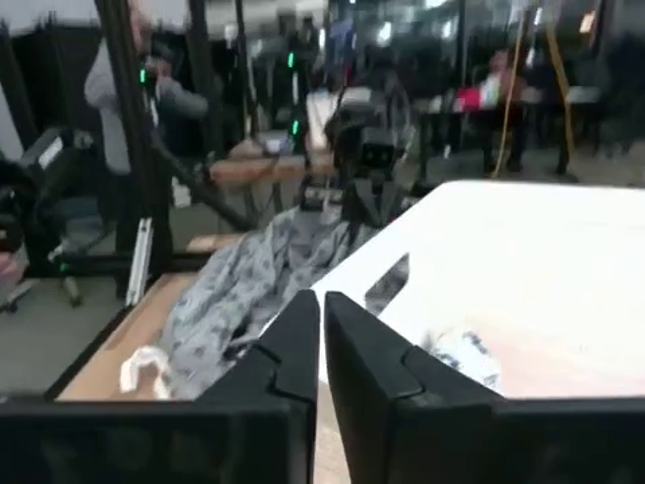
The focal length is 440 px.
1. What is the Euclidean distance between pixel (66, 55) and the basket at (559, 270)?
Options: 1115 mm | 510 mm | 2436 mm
2436 mm
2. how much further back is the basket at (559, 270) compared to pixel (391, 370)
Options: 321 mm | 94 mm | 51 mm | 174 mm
321 mm
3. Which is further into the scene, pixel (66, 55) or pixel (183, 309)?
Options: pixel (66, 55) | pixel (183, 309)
pixel (66, 55)
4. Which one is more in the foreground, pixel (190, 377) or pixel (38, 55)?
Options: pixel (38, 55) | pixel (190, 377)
pixel (190, 377)
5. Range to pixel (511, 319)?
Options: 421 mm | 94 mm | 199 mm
421 mm
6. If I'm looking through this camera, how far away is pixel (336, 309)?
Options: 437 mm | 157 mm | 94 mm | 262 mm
94 mm
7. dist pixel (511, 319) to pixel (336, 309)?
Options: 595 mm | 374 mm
374 mm
